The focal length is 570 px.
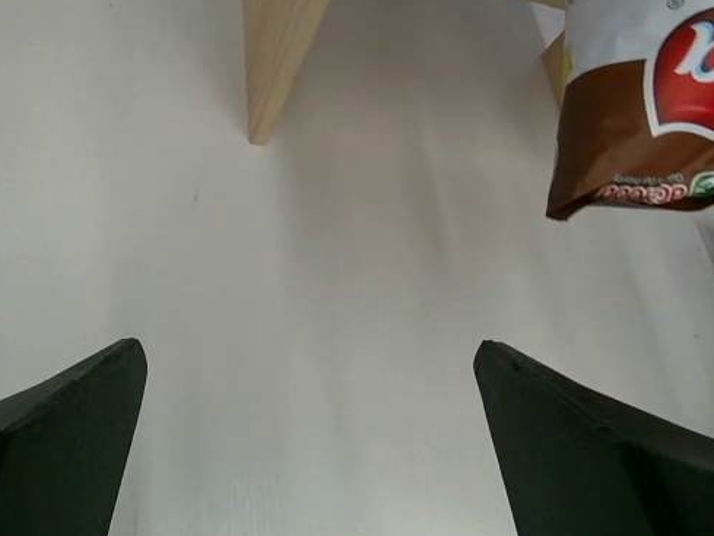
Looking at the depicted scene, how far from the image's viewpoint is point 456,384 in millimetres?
484

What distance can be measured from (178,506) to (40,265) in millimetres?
193

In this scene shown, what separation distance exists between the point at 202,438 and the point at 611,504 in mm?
342

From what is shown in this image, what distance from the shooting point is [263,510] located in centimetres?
38.1

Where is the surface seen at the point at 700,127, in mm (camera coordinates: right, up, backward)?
(142, 58, -244)

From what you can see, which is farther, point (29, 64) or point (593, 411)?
point (29, 64)

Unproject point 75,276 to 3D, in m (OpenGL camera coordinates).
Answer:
(-0.202, -0.006, -0.394)

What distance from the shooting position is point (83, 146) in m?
0.438

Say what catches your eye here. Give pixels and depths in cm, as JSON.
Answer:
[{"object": "held bag", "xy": [672, 86], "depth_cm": 23.9}, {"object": "shelf leg", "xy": [291, 12], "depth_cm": 40.9}]

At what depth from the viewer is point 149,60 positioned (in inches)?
19.56

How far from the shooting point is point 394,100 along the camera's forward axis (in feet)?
1.962

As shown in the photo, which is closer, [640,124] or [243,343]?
[640,124]

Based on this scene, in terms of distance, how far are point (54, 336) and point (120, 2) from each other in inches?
12.66

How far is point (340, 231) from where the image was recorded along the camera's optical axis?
1.647 ft

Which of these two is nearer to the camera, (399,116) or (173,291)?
(173,291)

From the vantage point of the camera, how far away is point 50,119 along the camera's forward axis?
1.431ft

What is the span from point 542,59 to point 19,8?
23.00 inches

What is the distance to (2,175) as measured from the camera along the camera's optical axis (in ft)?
1.320
